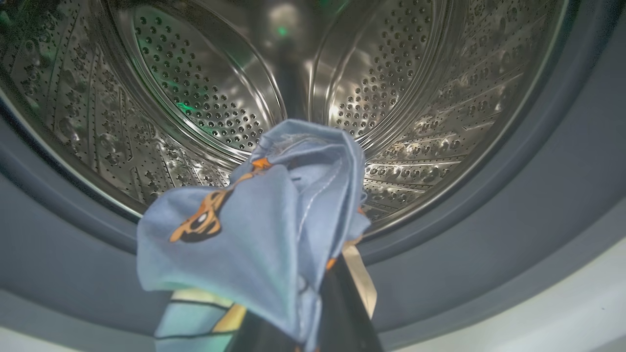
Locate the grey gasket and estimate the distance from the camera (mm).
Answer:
(513, 220), 134 mm

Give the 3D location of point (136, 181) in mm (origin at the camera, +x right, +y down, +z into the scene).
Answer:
(-218, 16, 299)

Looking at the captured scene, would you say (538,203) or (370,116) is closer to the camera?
(538,203)

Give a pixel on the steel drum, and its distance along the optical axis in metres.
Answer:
[206, 98], 0.416 metres

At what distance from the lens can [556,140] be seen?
0.408 ft

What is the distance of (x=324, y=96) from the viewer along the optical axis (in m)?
0.403

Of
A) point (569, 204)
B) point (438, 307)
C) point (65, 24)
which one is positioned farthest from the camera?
point (65, 24)

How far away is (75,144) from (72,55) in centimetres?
11.4

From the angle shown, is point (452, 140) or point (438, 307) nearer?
point (438, 307)

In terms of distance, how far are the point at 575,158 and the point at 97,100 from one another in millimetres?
448

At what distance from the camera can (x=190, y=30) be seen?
357mm

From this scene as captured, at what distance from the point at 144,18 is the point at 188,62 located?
0.079m

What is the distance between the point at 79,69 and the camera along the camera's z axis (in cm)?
28.0

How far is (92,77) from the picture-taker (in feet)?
0.975

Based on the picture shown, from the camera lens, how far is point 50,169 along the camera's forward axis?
0.463 ft

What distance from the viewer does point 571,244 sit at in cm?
10.5

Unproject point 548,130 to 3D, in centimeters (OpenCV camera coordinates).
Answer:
(13.5, -2.2, 13.1)

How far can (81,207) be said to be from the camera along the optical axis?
147 mm

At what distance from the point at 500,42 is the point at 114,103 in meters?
0.507
